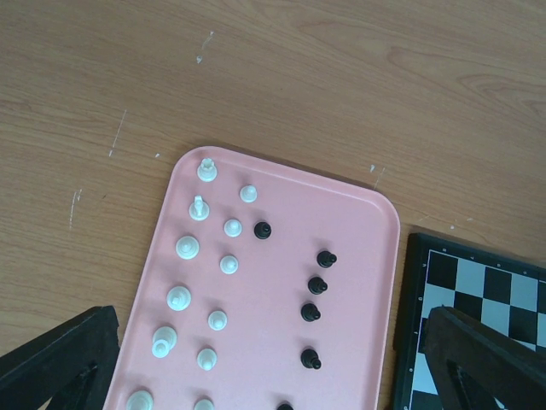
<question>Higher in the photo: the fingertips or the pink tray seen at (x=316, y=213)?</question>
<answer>the pink tray seen at (x=316, y=213)</answer>
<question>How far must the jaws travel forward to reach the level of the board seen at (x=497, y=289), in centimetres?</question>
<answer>19.3 centimetres</answer>
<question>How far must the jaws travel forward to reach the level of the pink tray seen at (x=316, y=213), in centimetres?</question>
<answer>21.6 centimetres</answer>
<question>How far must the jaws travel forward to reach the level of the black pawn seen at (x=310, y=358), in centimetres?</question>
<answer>13.3 centimetres</answer>
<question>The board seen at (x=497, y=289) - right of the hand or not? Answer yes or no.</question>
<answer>yes</answer>
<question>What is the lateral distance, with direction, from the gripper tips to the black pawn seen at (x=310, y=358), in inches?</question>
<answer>right: 1.3 inches</answer>
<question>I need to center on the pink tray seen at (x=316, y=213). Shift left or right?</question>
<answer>right</answer>
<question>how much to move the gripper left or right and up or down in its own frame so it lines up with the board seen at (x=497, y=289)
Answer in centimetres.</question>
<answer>right: 22.5 centimetres, down: 14.2 centimetres</answer>
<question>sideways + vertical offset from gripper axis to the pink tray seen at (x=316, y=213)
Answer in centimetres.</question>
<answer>right: 4.2 centimetres, down: 6.8 centimetres</answer>
